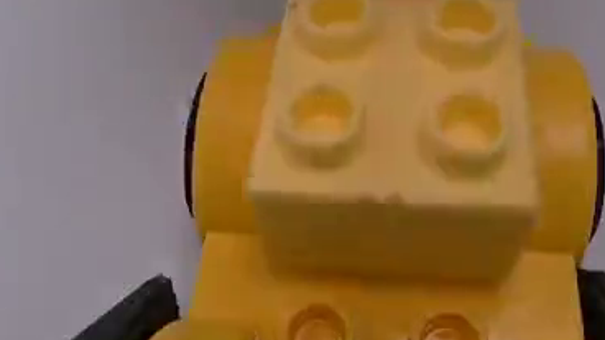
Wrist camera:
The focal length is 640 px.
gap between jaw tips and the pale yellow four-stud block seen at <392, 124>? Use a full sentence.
The gap between the jaw tips and the pale yellow four-stud block seen at <392, 124> is about 0.036m.
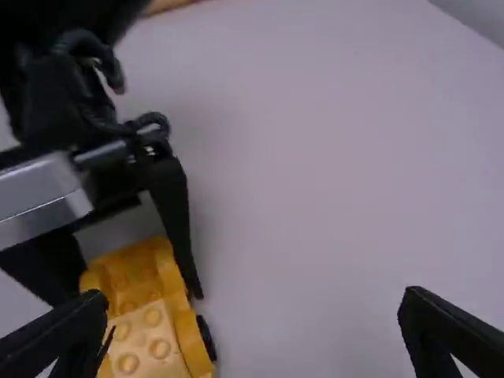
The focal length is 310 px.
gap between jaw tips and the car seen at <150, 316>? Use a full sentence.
The gap between the jaw tips and the car seen at <150, 316> is about 0.093m.
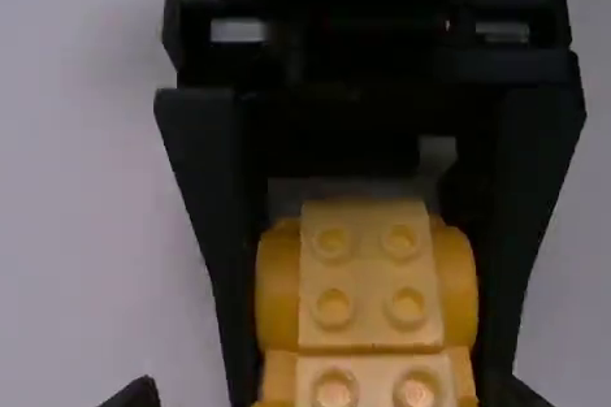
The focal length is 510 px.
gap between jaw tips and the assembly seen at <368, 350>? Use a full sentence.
The gap between the jaw tips and the assembly seen at <368, 350> is about 0.016m.
